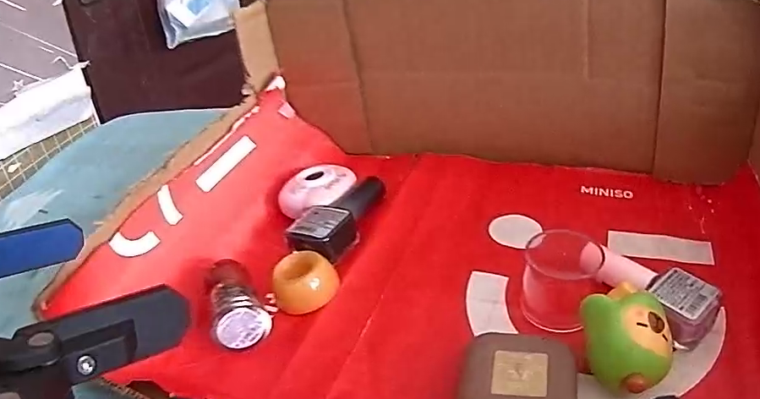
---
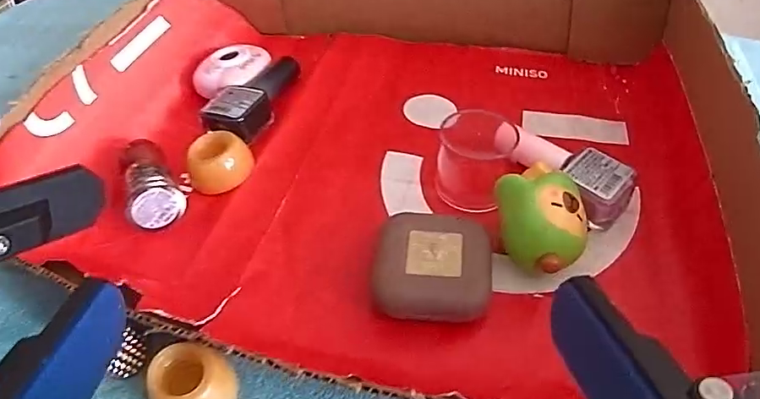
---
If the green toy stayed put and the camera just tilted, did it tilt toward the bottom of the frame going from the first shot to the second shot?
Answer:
yes
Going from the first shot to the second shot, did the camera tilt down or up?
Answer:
down
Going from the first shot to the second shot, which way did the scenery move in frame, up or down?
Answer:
up
